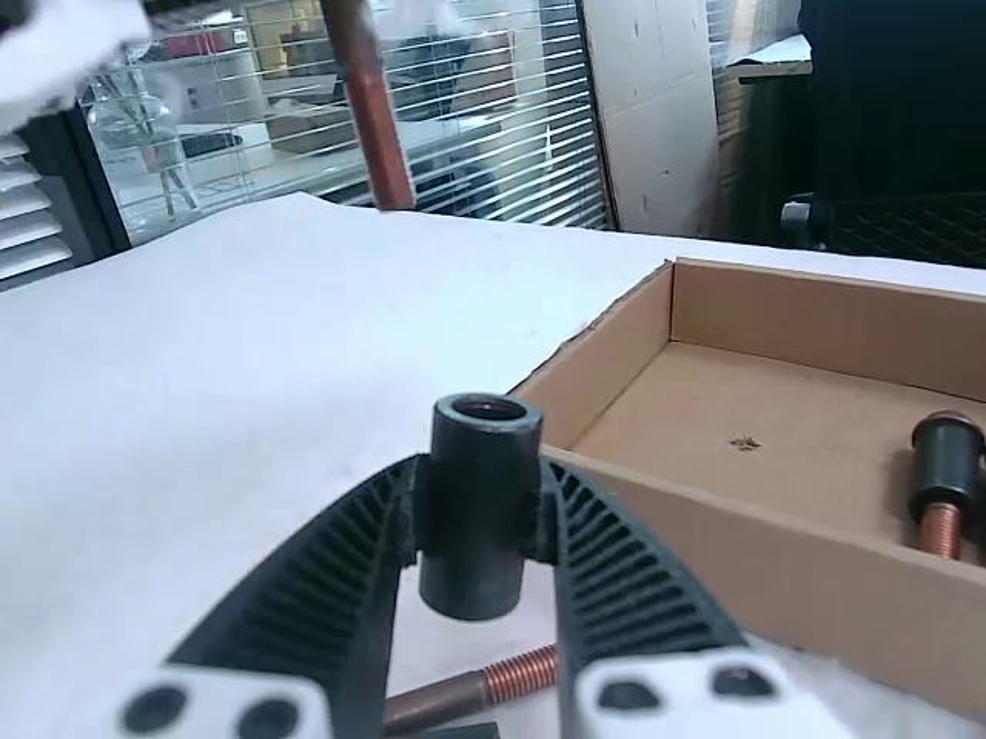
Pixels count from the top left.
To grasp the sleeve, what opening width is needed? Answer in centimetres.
2.1 cm.
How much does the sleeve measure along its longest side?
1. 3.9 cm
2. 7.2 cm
1
